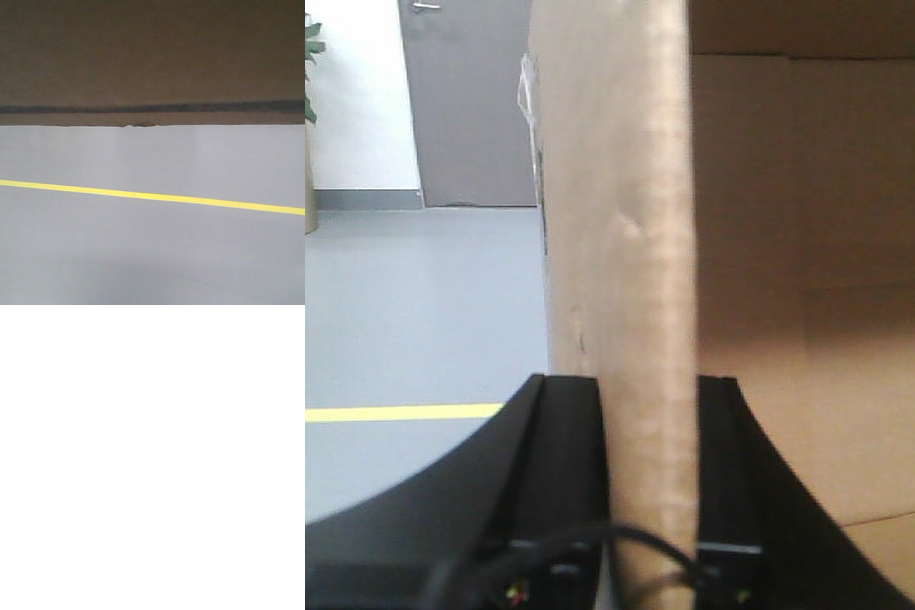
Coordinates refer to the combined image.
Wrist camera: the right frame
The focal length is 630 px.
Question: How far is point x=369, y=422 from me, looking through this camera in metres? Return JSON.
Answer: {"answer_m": 1.808}

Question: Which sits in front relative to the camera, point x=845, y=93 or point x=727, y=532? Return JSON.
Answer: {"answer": "point x=727, y=532"}

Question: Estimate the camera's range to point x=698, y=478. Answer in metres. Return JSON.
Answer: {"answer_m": 0.082}

